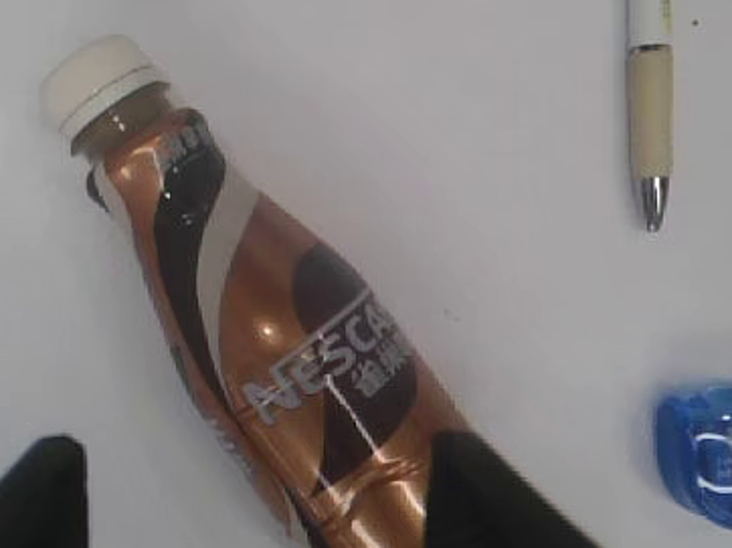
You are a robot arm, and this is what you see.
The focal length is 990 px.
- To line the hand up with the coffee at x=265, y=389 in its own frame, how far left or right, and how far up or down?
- right 4 mm; down 50 mm
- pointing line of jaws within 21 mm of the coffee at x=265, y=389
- nope
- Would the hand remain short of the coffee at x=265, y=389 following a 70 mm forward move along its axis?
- yep
